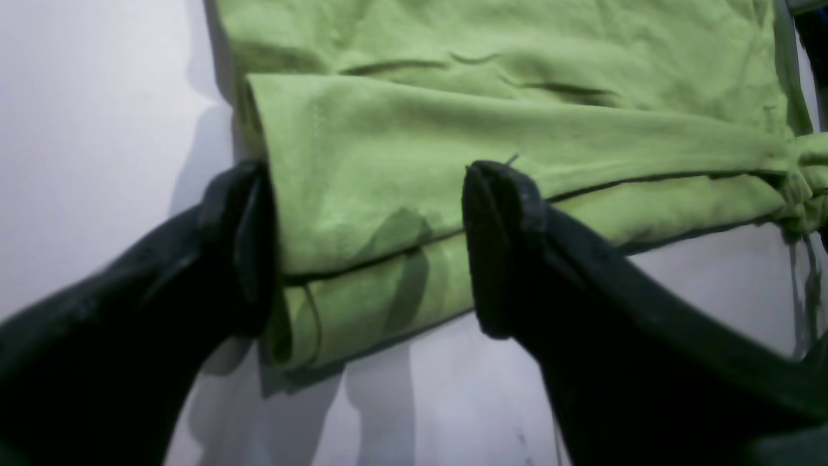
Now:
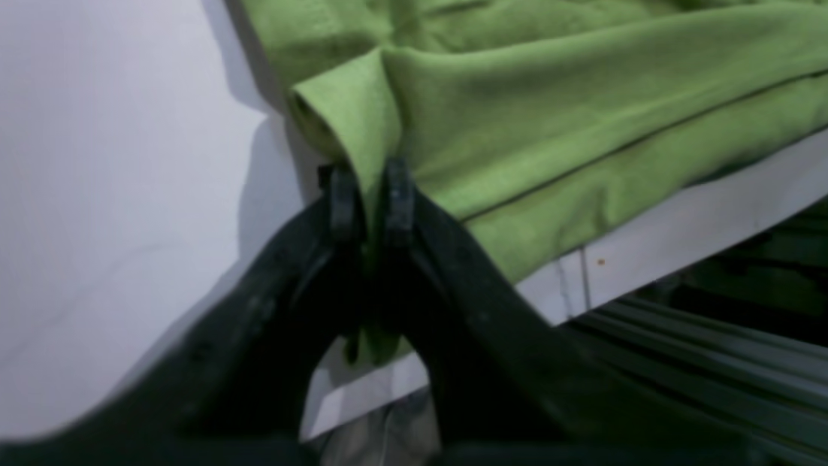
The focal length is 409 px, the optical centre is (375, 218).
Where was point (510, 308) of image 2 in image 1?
on the gripper
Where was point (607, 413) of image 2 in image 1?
on the gripper
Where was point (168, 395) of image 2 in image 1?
on the gripper
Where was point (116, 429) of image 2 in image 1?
on the gripper
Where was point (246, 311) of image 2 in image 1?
on the gripper
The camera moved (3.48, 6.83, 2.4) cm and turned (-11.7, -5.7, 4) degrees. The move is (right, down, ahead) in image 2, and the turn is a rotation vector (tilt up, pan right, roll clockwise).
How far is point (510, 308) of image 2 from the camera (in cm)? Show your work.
Same point in image 1: it moves with the camera, so can't triangulate
Depth ~ 6.7 cm
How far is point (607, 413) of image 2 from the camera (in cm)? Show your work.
Same point in image 1: it moves with the camera, so can't triangulate
Depth ~ 5.0 cm
